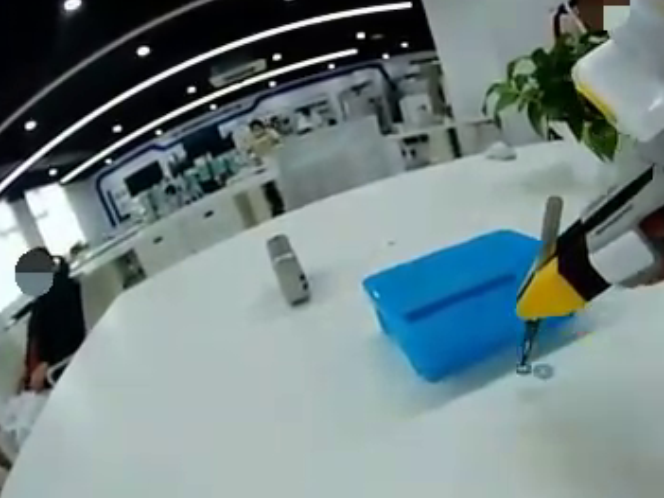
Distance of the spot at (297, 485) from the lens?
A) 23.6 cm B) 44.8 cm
A
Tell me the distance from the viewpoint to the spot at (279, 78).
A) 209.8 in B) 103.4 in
A
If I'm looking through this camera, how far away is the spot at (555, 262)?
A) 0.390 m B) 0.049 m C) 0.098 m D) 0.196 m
D
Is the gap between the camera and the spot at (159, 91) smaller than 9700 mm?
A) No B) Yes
B
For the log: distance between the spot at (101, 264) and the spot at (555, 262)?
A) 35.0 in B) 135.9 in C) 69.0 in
B
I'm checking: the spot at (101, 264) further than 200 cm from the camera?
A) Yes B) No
A
